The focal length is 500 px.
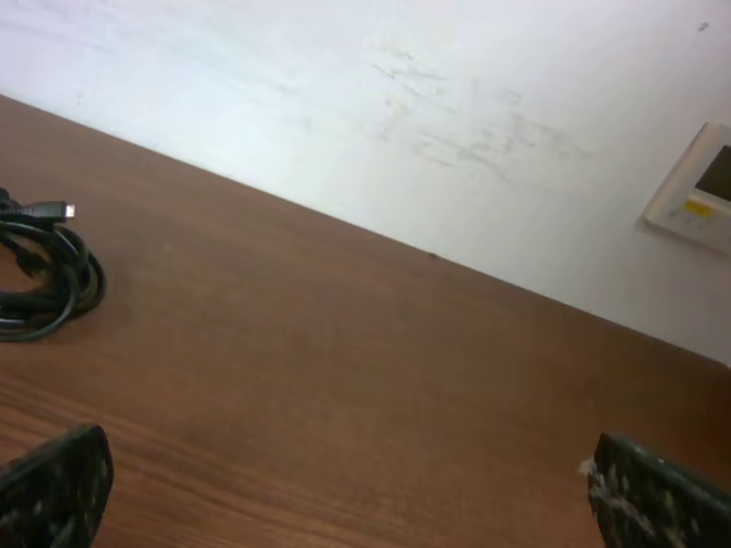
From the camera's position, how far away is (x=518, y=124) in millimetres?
565

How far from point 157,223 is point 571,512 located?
0.423 m

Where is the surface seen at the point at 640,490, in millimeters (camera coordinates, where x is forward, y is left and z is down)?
(79, -44, 35)

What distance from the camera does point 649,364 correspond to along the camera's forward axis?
0.601 m

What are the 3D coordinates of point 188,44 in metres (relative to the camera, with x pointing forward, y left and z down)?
(0.550, 0.201, -0.259)

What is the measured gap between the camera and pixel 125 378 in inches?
11.94

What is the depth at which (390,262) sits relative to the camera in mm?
580

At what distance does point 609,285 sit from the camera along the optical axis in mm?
651

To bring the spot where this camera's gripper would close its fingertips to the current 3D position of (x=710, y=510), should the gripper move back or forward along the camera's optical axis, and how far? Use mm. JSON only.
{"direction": "back", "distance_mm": 30}

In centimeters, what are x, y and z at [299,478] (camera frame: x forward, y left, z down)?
(28.8, 3.9, 12.0)

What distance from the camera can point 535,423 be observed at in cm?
41.6

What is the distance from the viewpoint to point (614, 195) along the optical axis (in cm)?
59.6

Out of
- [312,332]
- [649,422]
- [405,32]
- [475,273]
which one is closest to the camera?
[312,332]

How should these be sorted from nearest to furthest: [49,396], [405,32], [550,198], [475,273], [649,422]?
1. [49,396]
2. [649,422]
3. [405,32]
4. [550,198]
5. [475,273]

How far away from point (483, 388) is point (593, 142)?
327mm

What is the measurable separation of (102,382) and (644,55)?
23.24 inches

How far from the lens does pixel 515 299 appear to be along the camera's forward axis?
24.33 inches

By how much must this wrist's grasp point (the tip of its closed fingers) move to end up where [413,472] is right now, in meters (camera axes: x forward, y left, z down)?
(0.230, -0.033, 0.096)

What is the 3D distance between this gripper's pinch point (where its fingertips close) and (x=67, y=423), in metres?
0.238

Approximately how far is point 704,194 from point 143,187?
630 mm

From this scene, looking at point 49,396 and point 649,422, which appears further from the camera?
point 649,422

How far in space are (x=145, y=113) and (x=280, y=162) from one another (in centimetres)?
17.3

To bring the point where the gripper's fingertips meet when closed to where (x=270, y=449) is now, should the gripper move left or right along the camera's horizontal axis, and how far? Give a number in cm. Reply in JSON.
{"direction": "left", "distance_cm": 5.6}

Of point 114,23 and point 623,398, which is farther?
point 114,23

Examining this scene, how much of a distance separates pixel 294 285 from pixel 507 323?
9.71 inches

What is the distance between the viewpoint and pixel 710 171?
563 mm

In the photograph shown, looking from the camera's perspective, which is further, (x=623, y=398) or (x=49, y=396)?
(x=623, y=398)
